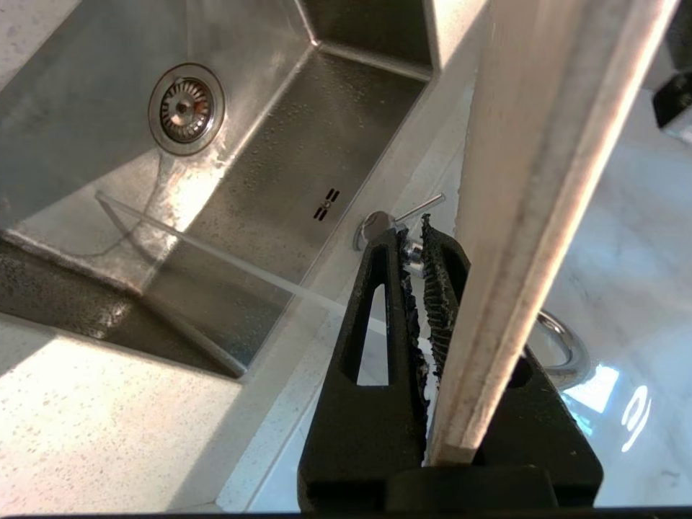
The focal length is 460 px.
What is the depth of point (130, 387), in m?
0.41
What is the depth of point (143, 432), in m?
0.46
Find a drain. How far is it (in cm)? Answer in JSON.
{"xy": [187, 98], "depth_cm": 60.8}
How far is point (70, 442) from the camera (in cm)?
37.3
